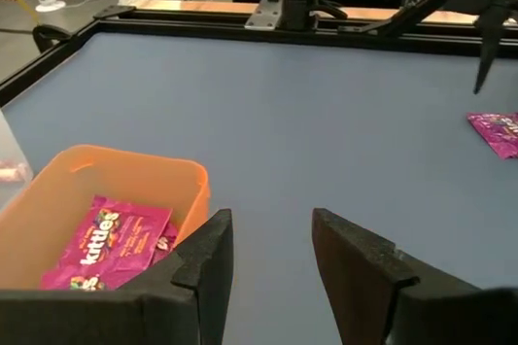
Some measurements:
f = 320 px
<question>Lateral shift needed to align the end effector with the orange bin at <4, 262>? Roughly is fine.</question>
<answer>Left by 17 cm</answer>
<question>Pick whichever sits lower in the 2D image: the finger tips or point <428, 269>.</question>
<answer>Point <428, 269></answer>
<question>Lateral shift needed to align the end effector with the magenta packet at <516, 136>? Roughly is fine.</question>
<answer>Right by 28 cm</answer>
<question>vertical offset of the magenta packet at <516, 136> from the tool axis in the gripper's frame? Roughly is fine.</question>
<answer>Down by 2 cm</answer>
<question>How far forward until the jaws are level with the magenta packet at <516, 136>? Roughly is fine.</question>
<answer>Around 23 cm</answer>
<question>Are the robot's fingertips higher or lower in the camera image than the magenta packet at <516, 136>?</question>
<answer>Lower</answer>
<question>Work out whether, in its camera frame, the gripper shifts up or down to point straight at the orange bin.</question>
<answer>Down</answer>
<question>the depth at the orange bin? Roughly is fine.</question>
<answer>Around 21 cm</answer>
